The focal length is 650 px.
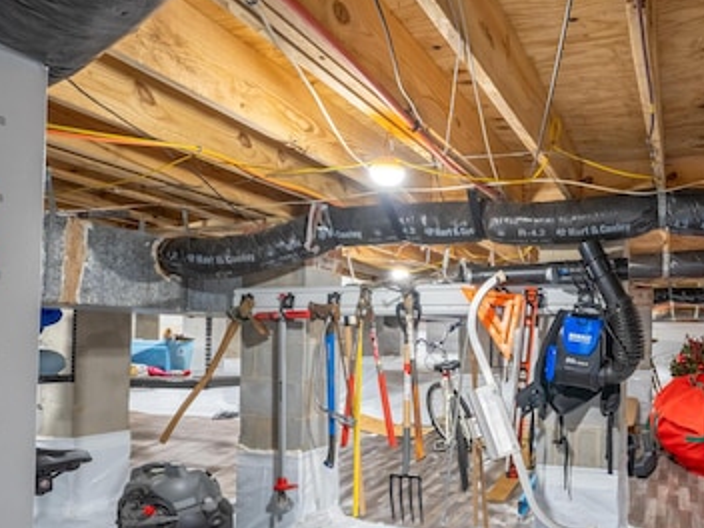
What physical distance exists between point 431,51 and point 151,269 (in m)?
2.72

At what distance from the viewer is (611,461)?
3650 millimetres

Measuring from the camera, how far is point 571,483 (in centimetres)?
376

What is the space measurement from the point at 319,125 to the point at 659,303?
637 centimetres

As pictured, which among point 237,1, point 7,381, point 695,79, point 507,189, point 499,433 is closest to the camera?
point 7,381

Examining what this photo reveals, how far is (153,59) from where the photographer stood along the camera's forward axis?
2031 mm

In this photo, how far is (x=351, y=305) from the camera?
436cm

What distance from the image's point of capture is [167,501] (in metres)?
3.43

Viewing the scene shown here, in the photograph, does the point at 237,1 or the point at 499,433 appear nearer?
the point at 237,1

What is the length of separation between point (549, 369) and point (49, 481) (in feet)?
8.49

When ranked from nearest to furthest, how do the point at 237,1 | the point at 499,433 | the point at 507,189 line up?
1. the point at 237,1
2. the point at 499,433
3. the point at 507,189

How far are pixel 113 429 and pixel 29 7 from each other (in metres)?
4.99

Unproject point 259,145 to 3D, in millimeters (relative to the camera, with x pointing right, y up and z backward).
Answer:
(-427, 555, -3213)

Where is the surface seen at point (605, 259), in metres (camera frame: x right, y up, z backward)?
(1.31, 0.02, -3.23)

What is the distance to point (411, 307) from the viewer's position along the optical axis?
390cm

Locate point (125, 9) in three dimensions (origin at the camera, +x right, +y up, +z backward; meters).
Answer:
(-0.33, 0.37, -1.03)

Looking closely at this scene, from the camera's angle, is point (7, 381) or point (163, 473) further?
point (163, 473)

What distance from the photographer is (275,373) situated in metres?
4.71

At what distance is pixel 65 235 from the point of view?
12.6 ft

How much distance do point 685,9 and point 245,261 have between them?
273 centimetres

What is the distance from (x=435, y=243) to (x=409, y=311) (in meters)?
0.62

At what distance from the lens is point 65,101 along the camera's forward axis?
7.65 ft

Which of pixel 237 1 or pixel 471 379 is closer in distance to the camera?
pixel 237 1
